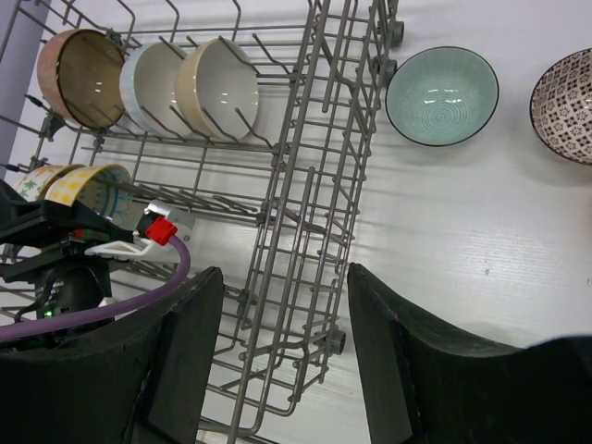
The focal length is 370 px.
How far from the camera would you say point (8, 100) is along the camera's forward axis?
2.294 ft

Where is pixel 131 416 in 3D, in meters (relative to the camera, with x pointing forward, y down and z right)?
(0.069, 0.037, -0.032)

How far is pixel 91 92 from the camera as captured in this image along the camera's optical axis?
20.06 inches

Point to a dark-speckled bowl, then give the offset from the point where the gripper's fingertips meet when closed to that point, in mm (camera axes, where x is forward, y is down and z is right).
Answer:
[564, 103], offset (228, -146, 284)

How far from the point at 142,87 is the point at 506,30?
435 millimetres

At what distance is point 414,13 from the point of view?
0.464 m

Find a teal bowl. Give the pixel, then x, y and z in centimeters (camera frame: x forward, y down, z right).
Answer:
(443, 94), at (41.4, -14.8, 16.6)

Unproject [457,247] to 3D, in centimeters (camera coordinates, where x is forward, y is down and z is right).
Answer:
(40.2, 2.5, 17.6)

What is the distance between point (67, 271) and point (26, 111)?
584 mm

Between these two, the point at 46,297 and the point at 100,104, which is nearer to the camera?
the point at 46,297

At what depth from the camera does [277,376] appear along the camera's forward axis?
0.446m

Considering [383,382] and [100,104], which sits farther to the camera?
[100,104]

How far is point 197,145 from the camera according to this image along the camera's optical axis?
0.522 metres

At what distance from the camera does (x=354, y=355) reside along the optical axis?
41.9 centimetres

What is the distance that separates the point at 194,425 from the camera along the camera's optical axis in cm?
10.8

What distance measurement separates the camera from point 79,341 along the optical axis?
0.241ft

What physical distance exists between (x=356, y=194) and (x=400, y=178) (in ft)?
0.182

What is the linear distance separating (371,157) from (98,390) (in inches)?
16.76

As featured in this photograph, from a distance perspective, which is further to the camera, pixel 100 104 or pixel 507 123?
pixel 100 104
